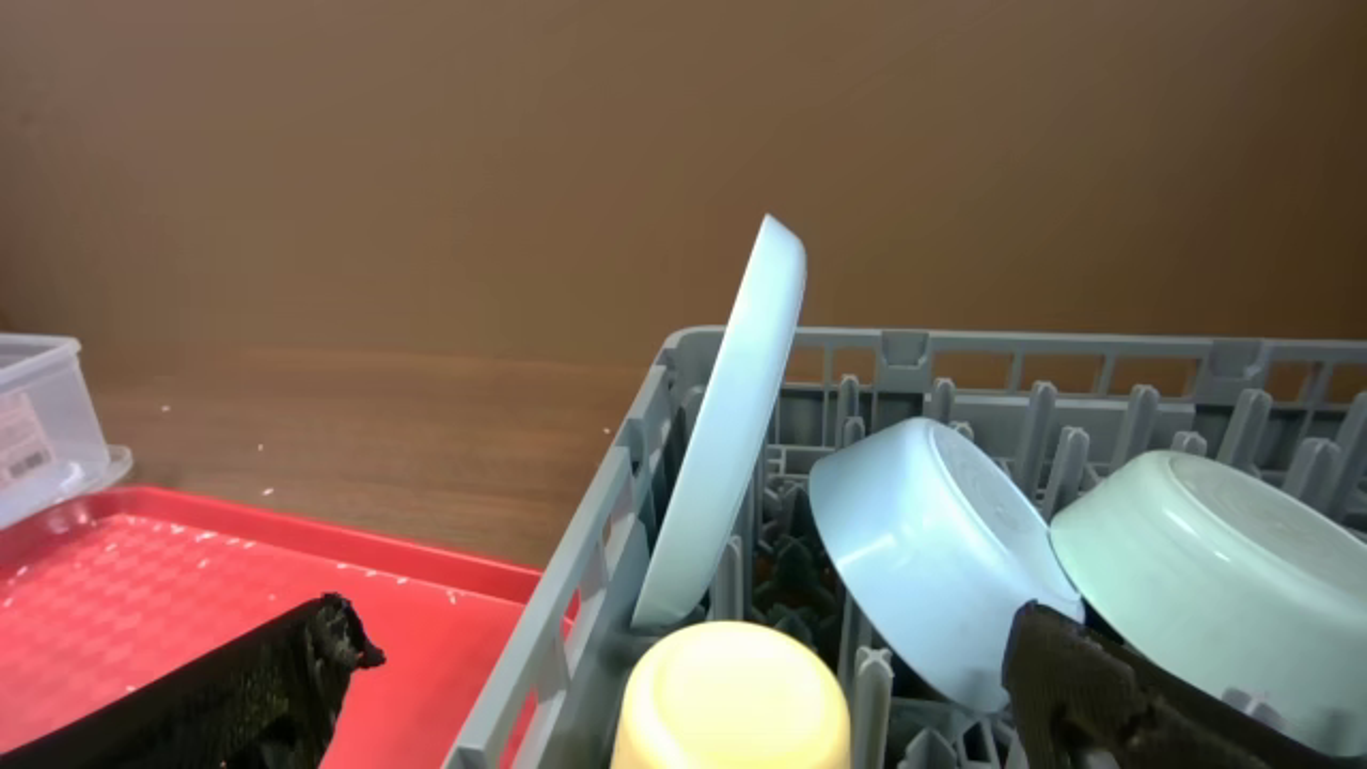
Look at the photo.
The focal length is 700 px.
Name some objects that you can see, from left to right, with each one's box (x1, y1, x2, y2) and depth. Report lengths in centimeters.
1. red tray: [0, 487, 538, 769]; 39.1 cm
2. clear plastic container: [0, 333, 130, 528]; 47.1 cm
3. gray plastic dish rack: [446, 327, 1367, 769]; 42.0 cm
4. yellow cup: [611, 622, 850, 769]; 17.5 cm
5. white plate: [632, 216, 805, 628]; 22.7 cm
6. white plate: [810, 419, 1083, 711]; 24.5 cm
7. white plate: [1051, 451, 1367, 756]; 23.0 cm

